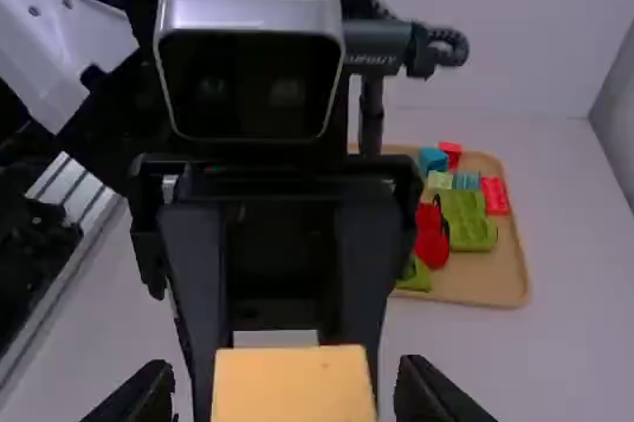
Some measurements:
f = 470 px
[INFO] the green block at <415, 279> L-R distance from jaws: Right 5.6 inches
[INFO] remaining stroke from the jaw tips to the green block at <415, 279>: 14.0 inches
